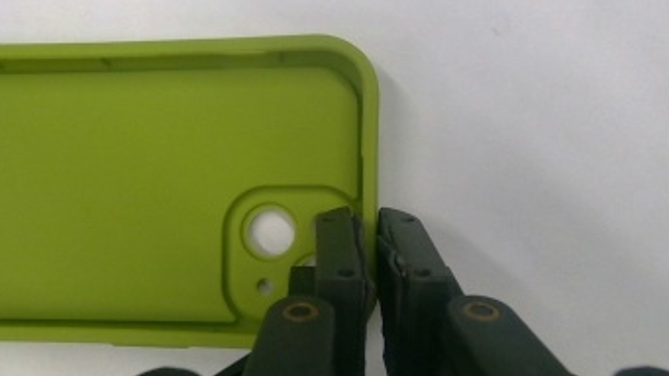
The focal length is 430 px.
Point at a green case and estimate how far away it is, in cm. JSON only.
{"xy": [106, 153], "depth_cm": 9.9}
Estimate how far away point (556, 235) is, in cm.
11.6
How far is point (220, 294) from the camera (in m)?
0.098
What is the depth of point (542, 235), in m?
0.116
